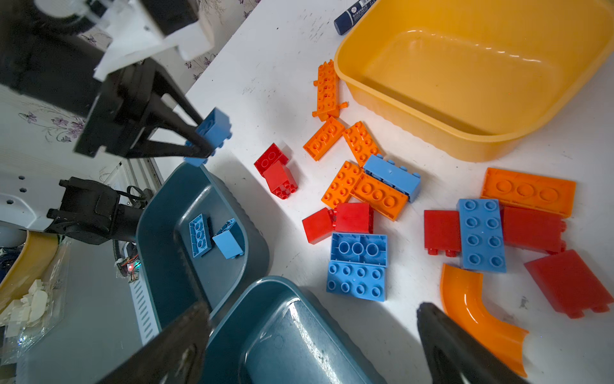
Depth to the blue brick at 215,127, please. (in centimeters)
The depth is 24.0 cm.
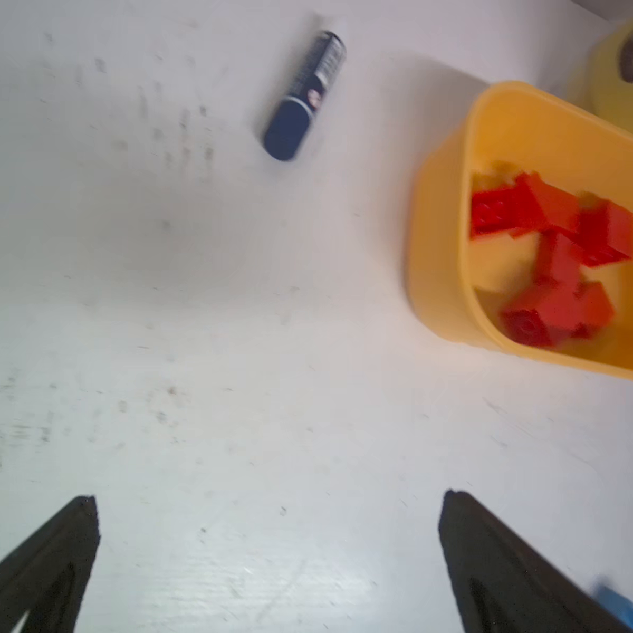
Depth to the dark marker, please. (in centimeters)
The depth is 22.4 cm.
